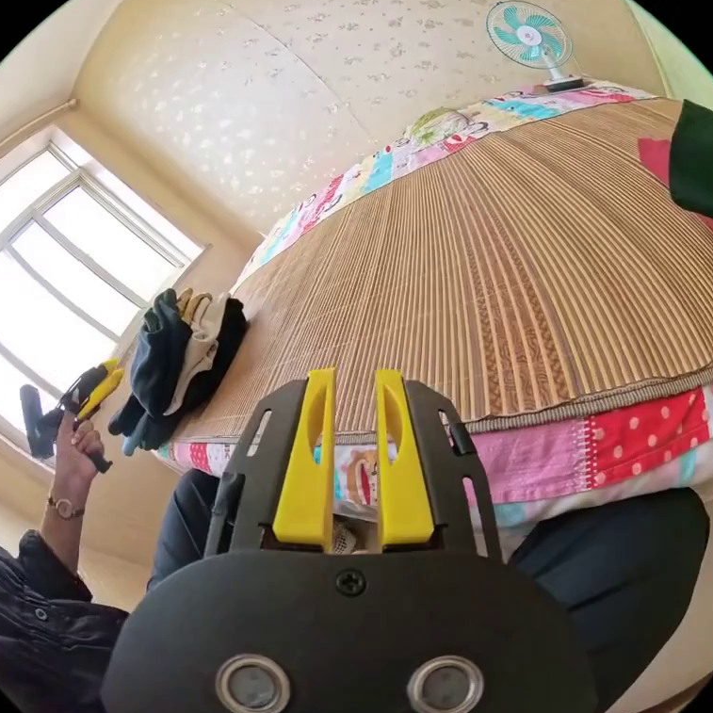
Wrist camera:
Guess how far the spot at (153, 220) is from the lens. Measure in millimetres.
It's 1636 mm away.
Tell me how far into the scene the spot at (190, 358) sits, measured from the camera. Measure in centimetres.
It's roughly 64.7 cm from the lens.
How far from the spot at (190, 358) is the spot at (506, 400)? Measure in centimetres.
About 73.6 cm.
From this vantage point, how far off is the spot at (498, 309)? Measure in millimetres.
286 mm or so.
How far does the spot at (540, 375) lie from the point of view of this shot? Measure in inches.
Close to 8.4 in.
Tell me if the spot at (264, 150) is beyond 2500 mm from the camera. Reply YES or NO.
NO
